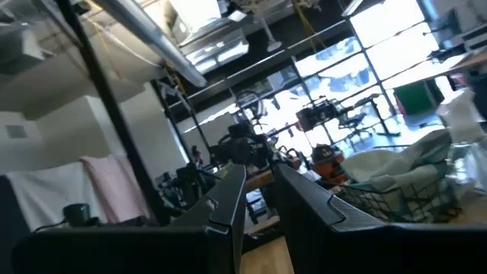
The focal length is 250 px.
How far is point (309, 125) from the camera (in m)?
4.649
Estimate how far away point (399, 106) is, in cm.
415.9
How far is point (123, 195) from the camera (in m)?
3.805
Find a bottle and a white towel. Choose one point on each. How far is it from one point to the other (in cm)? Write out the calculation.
Bottle: pixel (457, 111), depth ≈ 33.2 cm
White towel: pixel (49, 189), depth ≈ 302.7 cm
Gap in the image plane ≈ 277.1 cm
Depth gap = 302.7 - 33.2 = 269.5 cm
Straight-line distance = sqrt(gap in the image plane^2 + depth gap^2) = sqrt(277.1^2 + 269.5^2) = 386.5 cm
